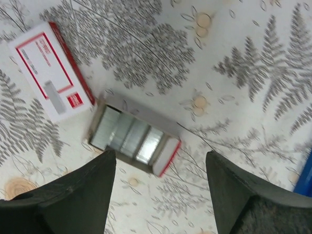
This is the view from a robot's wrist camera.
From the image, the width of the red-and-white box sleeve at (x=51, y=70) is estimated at 40 mm.
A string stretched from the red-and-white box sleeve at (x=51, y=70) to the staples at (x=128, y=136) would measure 78 mm.
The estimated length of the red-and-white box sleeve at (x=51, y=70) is 68 mm.
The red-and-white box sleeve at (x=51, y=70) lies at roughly 171 mm from the camera.
